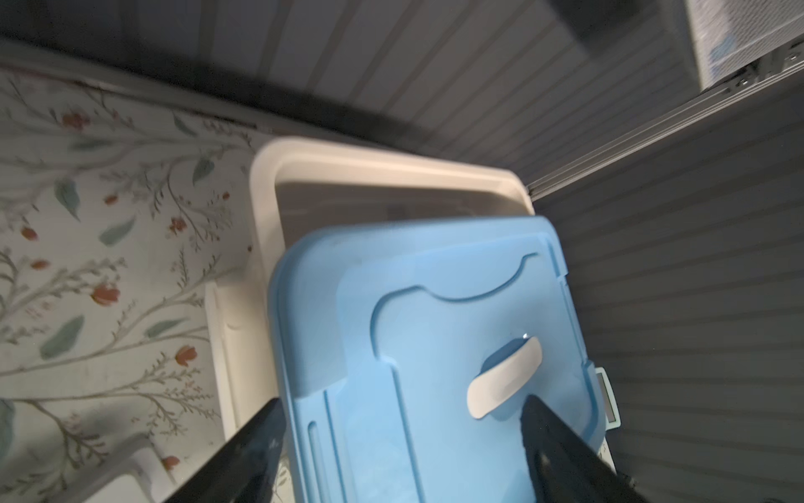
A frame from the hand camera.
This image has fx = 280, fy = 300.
(1) How far does the blue lid sit to either side of the jaws in metres?
Solution: Right 0.002 m
(2) If I'm looking through this camera, how far away is the blue lid?
Options: 0.170 m | 0.426 m | 0.269 m | 0.107 m
Solution: 0.170 m
